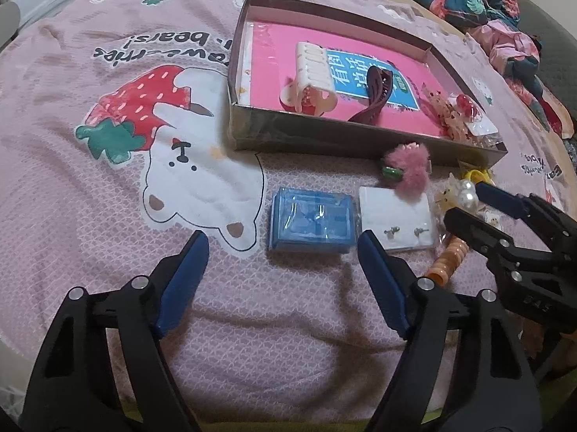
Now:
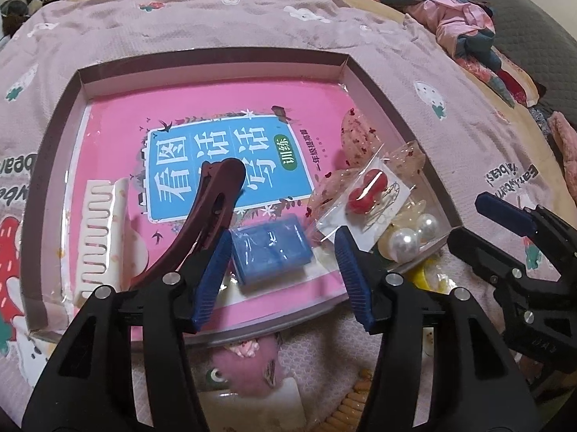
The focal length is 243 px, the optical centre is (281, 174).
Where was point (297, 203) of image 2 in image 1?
[410, 110]
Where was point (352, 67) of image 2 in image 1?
[434, 53]
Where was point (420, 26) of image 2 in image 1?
[477, 44]
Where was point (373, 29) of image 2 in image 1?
[441, 37]
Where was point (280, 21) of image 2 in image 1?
[378, 14]
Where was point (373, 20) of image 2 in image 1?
[441, 31]
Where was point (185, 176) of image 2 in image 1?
[345, 73]
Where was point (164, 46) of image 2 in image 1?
hidden
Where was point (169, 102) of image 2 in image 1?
[319, 37]
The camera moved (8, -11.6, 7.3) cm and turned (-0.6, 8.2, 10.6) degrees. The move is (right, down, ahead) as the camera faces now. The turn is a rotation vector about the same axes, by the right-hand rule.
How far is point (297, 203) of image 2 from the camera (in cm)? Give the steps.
Match in image 1: (410, 110)
Lens distortion: too large to triangulate
Depth by eye ≈ 17.3 cm
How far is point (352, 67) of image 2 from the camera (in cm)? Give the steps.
Match in image 1: (434, 53)
Lens distortion: too large to triangulate
Depth by eye ≈ 25.3 cm
